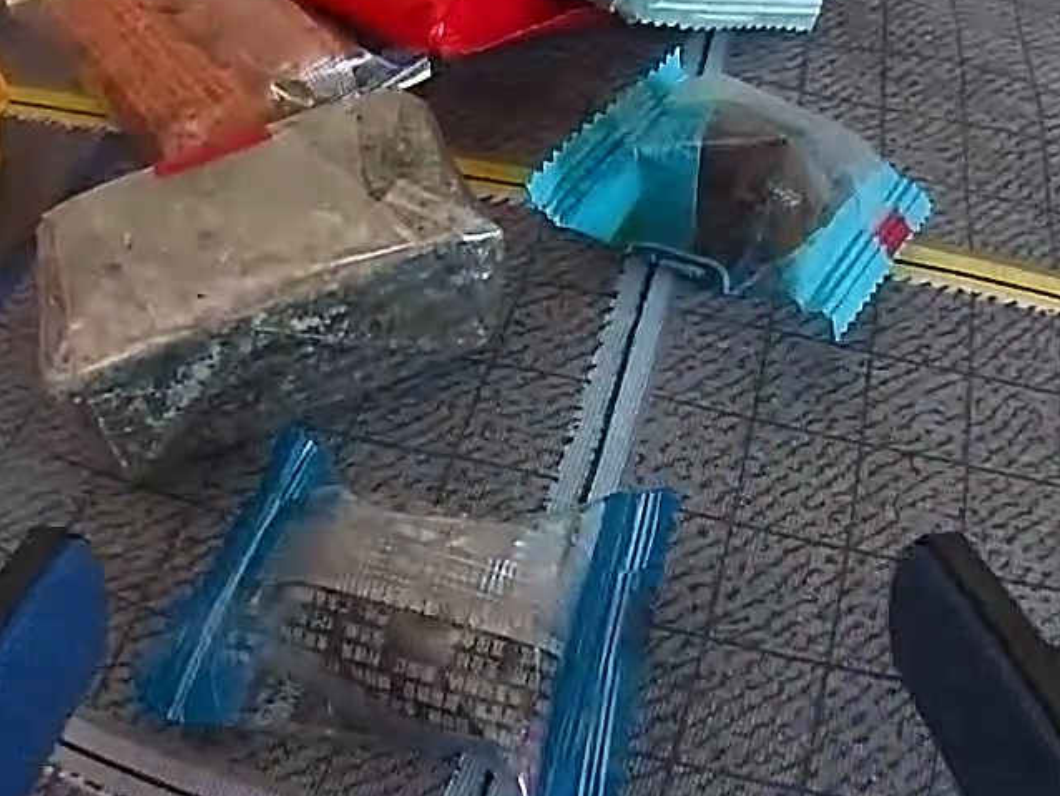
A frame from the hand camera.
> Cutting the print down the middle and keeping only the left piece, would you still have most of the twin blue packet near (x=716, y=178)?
no
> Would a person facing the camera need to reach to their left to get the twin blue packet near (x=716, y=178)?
yes
